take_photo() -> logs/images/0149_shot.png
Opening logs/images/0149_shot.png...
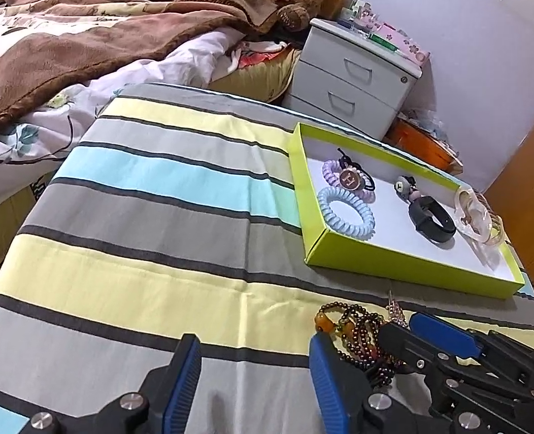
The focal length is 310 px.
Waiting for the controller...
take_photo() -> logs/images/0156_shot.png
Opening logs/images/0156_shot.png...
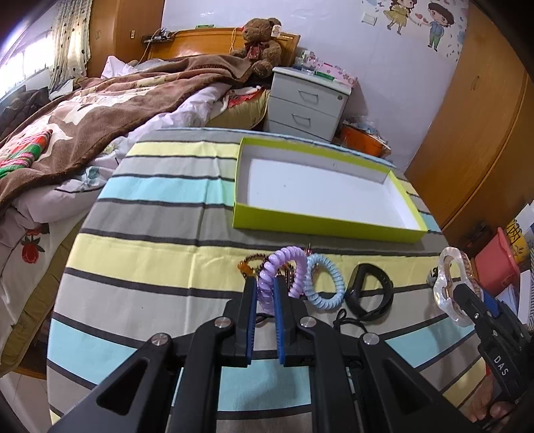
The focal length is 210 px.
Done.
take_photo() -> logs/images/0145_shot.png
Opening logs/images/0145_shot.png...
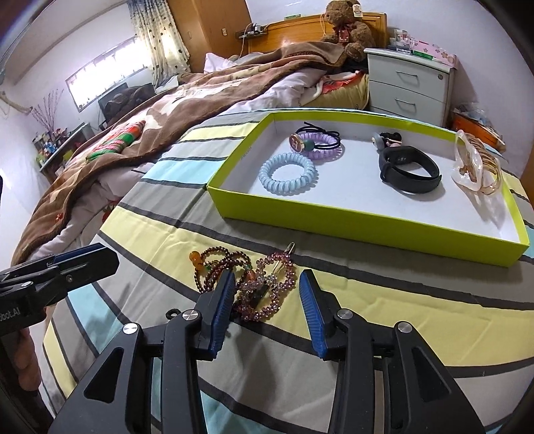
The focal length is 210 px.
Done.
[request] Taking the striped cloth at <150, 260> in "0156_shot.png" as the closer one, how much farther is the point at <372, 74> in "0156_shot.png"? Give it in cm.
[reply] 74.8 cm
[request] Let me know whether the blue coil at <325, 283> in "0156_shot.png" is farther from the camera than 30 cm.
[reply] No
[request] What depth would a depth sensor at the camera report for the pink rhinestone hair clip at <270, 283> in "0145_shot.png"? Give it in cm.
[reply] 12.9 cm
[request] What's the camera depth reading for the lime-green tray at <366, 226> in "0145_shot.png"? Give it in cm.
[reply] 11.6 cm
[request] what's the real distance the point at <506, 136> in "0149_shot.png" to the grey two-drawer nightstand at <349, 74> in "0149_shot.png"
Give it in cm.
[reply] 88.9 cm
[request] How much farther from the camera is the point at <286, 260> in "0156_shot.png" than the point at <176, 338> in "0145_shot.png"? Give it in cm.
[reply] 7.5 cm
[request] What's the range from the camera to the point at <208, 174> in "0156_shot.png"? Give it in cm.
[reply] 26.4 cm
